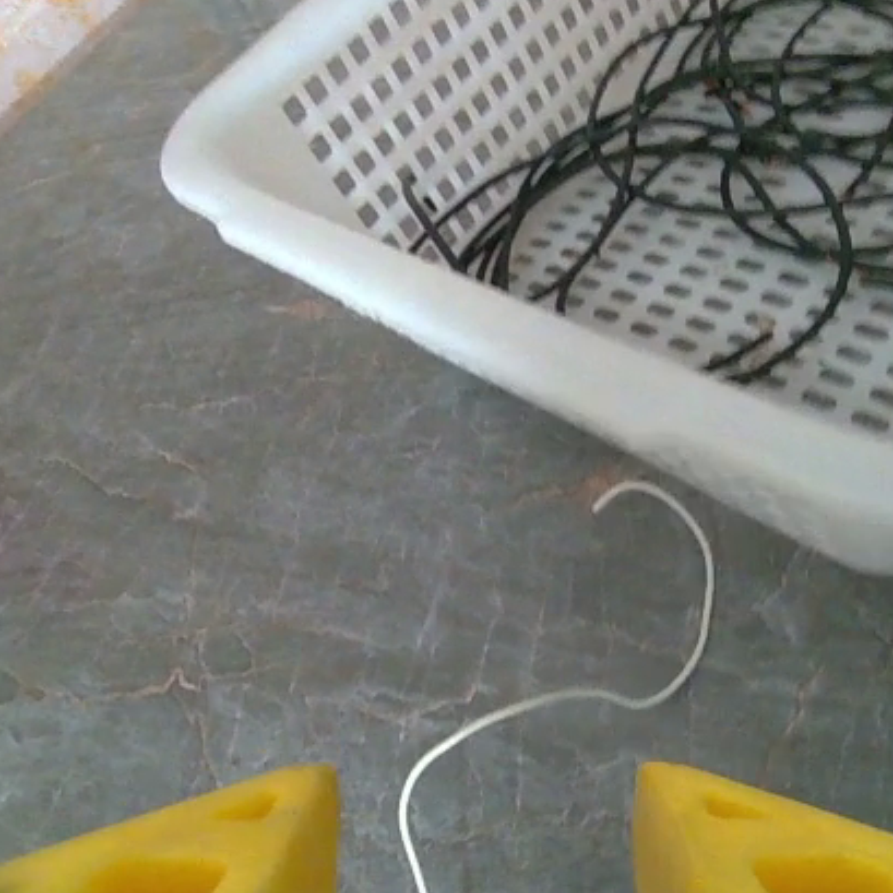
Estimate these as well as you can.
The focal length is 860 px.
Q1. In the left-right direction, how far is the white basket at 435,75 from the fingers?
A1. left by 18 mm

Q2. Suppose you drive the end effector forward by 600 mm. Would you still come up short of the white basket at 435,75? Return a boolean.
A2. false

